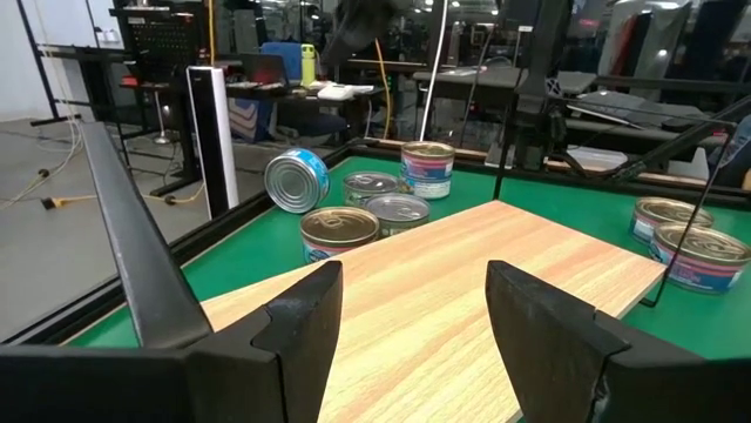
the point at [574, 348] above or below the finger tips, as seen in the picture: below
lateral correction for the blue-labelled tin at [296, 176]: left
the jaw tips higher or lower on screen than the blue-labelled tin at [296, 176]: lower
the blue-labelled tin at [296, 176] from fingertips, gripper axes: 0.122 m left; 0.069 m down; 0.394 m forward
